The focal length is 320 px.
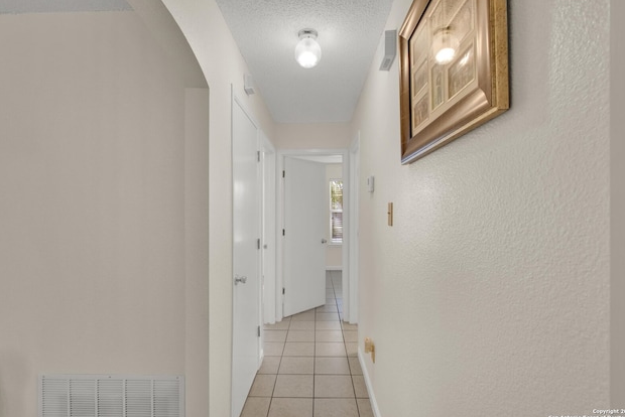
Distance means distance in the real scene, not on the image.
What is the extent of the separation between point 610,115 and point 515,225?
263 millimetres

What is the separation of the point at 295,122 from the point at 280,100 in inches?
30.0

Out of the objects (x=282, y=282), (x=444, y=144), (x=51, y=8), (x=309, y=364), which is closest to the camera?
(x=444, y=144)

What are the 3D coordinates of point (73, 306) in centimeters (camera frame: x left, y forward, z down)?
(125, 166, 51)

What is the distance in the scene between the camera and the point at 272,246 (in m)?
3.71

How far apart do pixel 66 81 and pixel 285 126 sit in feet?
7.83

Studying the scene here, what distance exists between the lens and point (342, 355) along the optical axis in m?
2.97

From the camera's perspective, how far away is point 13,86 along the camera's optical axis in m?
1.64

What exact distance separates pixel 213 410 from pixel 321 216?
9.89ft

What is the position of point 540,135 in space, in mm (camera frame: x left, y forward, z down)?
(-384, 533, -123)

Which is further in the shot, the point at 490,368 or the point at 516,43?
the point at 490,368

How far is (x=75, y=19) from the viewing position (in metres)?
1.64

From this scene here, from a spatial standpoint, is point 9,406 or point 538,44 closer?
point 538,44

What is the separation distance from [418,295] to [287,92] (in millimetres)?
2208

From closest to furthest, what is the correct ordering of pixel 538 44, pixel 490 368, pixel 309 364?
1. pixel 538 44
2. pixel 490 368
3. pixel 309 364

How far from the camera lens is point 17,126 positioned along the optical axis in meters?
1.64

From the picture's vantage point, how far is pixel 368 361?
2.43 meters

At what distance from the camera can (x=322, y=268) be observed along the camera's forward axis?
444 centimetres

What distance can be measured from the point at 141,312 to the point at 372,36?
2.07m

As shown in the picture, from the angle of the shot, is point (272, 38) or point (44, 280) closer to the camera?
point (44, 280)

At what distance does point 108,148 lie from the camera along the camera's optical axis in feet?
5.38

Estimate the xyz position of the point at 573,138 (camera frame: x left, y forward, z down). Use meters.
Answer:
(-0.38, 0.47, -0.10)

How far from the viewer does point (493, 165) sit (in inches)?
27.2
